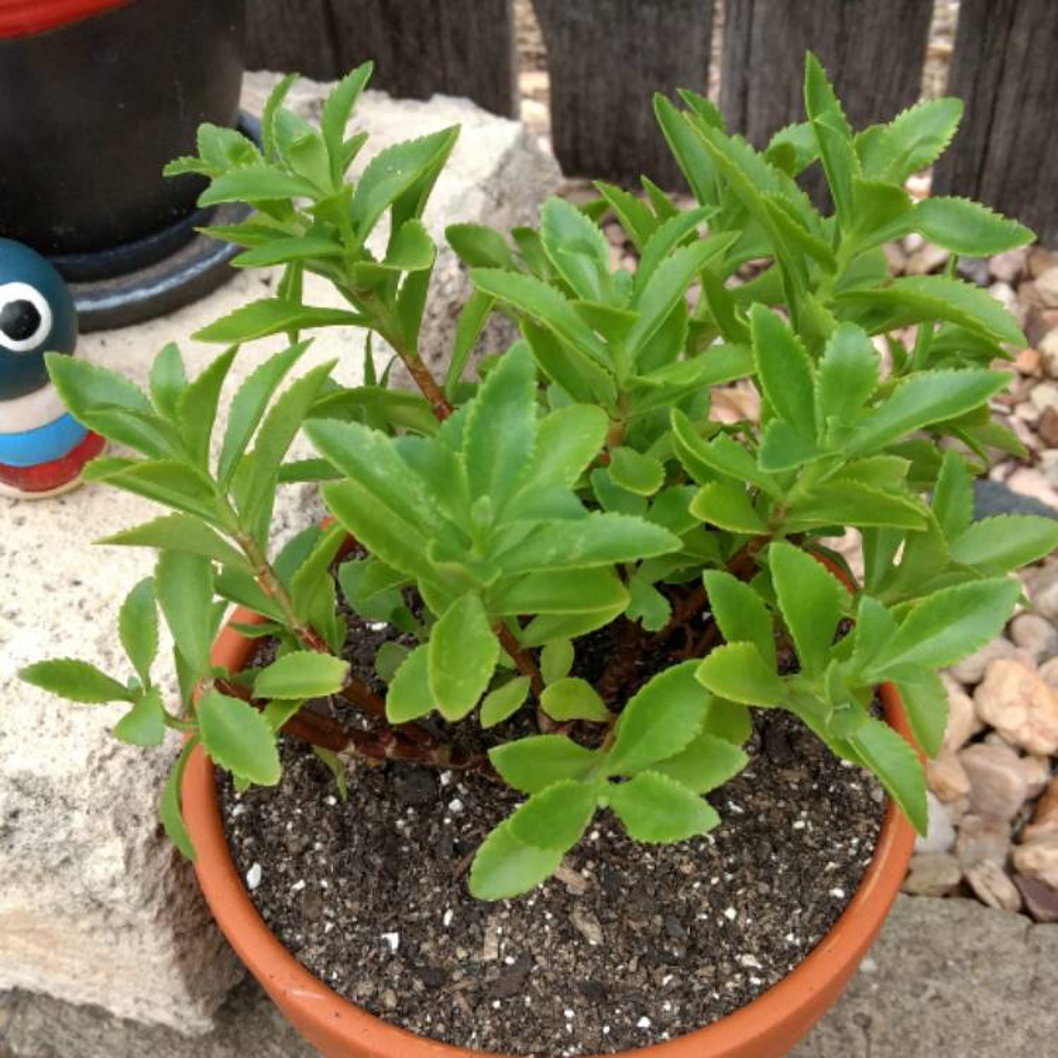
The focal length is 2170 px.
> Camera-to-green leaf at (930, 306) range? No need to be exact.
0.57 metres
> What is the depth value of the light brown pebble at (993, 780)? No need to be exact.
0.84 metres
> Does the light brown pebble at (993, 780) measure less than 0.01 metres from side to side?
No
